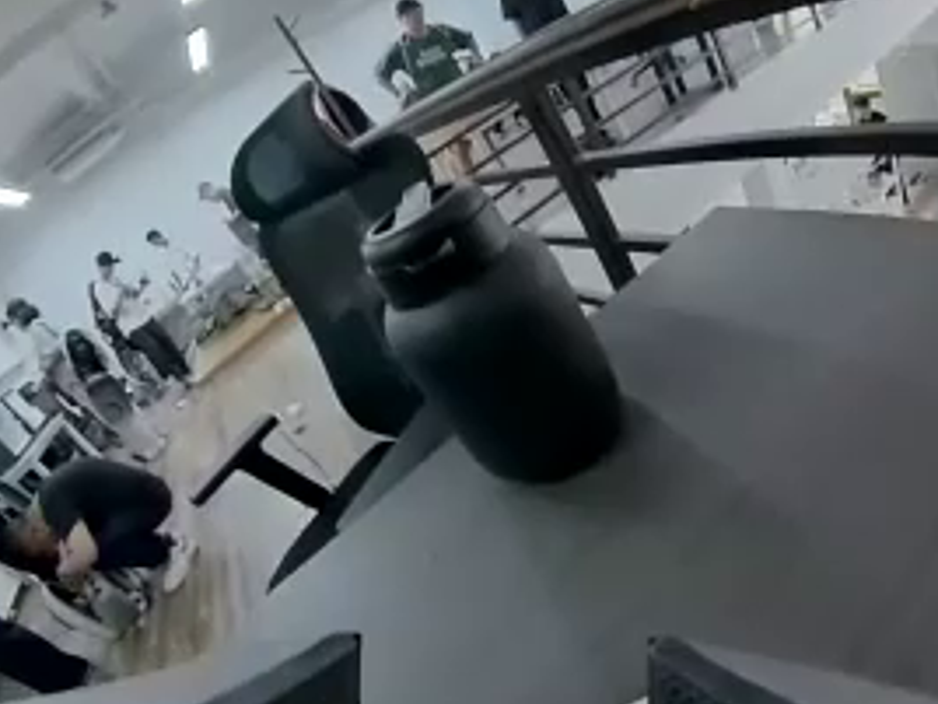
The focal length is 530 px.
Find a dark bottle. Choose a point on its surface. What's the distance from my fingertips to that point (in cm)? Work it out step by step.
Where the fingertips would meet: pixel (466, 654), depth ≈ 10.7 cm
Dark bottle: pixel (488, 327), depth ≈ 33.3 cm
Forward = object depth - fingertip depth = 33.3 - 10.7 = 22.6 cm
Right of the fingertips ≈ 0.0 cm
Down from the fingertips ≈ -10.2 cm
Distance = √(forward² + right² + down²) = √(22.6² + 0.0² + (-10.2)²) = 24.8 cm
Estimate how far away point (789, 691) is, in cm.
6.7
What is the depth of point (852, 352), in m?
0.344
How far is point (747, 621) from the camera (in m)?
0.259
